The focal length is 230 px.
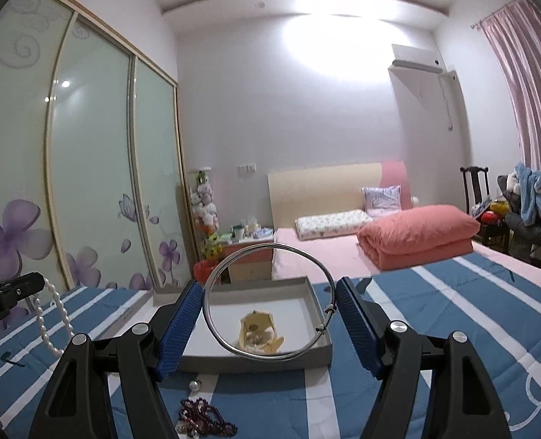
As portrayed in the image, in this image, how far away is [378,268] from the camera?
1.141 meters

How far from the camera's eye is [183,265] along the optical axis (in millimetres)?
2062

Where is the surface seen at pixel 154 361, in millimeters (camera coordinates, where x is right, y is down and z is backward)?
(-41, 50, -61)

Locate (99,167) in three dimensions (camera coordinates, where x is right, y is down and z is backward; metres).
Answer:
(-1.034, -0.317, -1.080)

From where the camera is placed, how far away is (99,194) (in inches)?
42.78

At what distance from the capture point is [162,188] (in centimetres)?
185.3

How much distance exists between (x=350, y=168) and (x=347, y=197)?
0.289 m

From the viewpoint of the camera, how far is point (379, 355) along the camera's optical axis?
0.064m

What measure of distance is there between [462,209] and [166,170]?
3422 mm

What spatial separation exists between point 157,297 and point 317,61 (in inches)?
103.12

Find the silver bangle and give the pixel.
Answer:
(268, 303)

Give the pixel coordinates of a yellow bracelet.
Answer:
(261, 336)

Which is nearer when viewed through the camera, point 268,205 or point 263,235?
point 263,235

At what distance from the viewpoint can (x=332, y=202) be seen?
2.185m

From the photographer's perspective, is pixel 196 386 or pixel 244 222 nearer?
pixel 196 386

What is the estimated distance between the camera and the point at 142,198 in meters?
1.497

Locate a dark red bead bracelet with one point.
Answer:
(205, 423)

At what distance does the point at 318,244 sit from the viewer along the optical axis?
5.514 feet

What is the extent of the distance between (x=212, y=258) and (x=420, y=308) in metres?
2.064

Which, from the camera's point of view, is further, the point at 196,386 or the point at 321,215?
the point at 321,215

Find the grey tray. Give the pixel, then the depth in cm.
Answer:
(254, 365), 22.2 cm
